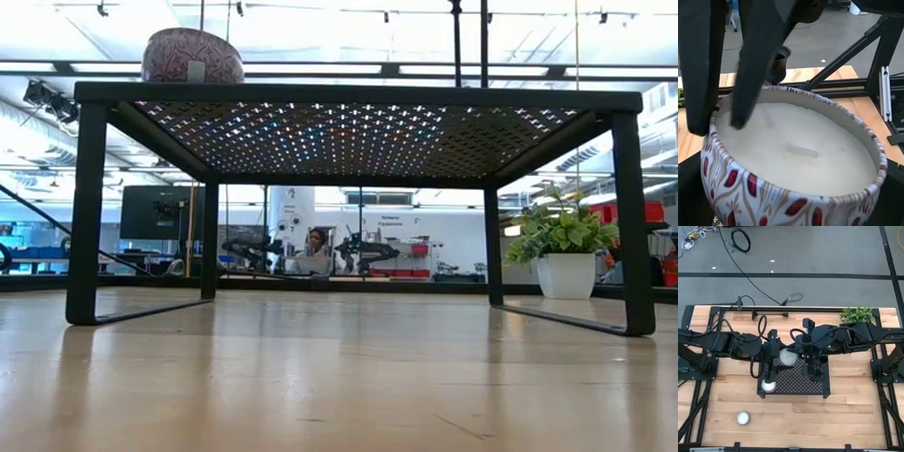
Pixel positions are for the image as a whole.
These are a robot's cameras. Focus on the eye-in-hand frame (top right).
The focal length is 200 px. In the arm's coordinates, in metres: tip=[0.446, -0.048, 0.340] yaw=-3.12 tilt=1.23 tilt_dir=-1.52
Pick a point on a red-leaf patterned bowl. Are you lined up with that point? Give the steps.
Red-leaf patterned bowl: pixel (794, 151)
Where the gripper would land if it went straight down: (783, 150)
Error right in the picture: about 0.005 m
Error up in the picture: about -0.015 m
Picture right, in the arm's axes = (cos(yaw), sin(yaw)) = (cos(-3.12), sin(-3.12)) = (-1.000, -0.022)
Picture up, in the arm's axes = (-sin(yaw), cos(yaw)) = (0.022, -1.000)
Move = error right * picture right + error up * picture up = 0.005 * (-1.000, -0.022) + (-0.015) * (0.022, -1.000) = (-0.005, 0.015) m
Target = tip + move = (0.446, -0.048) + (-0.005, 0.015) = (0.441, -0.033) m
Length of the move = sqrt((-0.005)^2 + 0.015^2) = 0.016 m
Lined up (within 0.02 m)? 0.016 < 0.02, so yes
